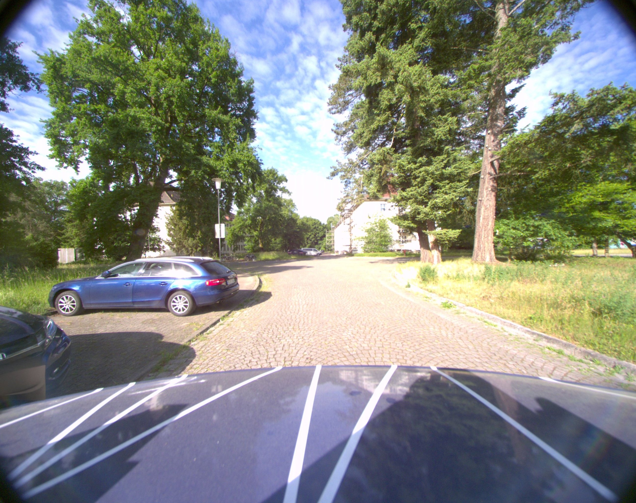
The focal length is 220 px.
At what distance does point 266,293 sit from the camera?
9.00m

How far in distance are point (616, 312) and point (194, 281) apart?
26.7ft

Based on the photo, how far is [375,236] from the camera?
47949 millimetres

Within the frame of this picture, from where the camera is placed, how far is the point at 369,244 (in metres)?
42.8

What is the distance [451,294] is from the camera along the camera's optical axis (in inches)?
285

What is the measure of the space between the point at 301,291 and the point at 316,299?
149 cm

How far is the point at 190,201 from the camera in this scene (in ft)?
62.8

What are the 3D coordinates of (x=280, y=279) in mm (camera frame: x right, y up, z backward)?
(-2290, -1466, -13091)

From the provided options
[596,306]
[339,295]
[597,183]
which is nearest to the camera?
[596,306]

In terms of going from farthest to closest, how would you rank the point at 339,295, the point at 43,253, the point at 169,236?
1. the point at 169,236
2. the point at 43,253
3. the point at 339,295

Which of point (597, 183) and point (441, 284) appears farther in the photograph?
point (597, 183)

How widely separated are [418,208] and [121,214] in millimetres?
20871

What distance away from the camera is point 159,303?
211 inches

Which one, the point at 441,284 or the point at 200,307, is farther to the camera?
the point at 441,284

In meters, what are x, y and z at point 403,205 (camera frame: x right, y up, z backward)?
(4.87, 2.78, -12.90)

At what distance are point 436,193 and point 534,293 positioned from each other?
7.66 m

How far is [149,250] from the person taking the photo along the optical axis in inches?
1593

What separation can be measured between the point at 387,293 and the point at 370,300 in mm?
1609

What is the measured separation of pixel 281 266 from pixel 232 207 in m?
13.3

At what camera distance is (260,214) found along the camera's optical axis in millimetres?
52070

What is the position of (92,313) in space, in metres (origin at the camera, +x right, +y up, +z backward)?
(-5.53, -1.44, -5.46)

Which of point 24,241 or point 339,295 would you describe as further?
point 24,241

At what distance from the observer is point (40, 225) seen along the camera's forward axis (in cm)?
6583
